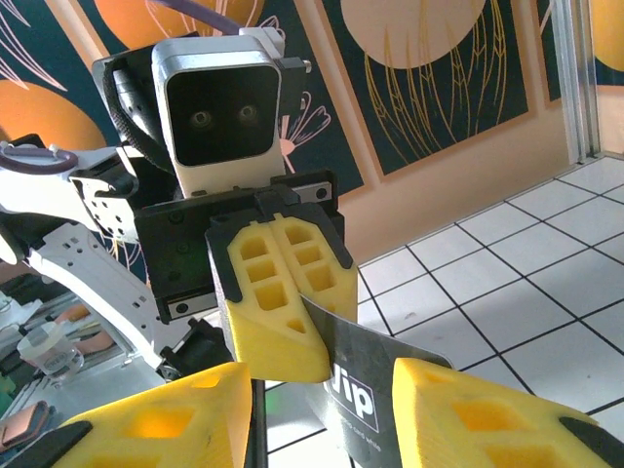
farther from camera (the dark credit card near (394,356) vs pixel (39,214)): Pixel (39,214)
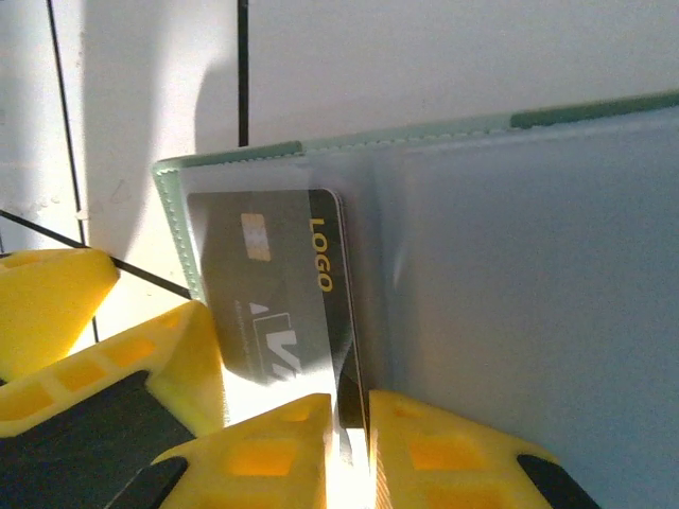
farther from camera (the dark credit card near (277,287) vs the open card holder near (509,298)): The dark credit card
